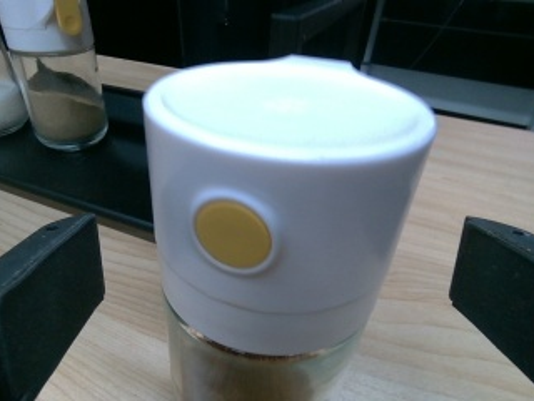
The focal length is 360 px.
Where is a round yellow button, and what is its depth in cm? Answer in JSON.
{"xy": [234, 238], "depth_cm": 6.2}
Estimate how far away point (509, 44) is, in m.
1.428
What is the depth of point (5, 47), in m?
0.308
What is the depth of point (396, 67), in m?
1.658
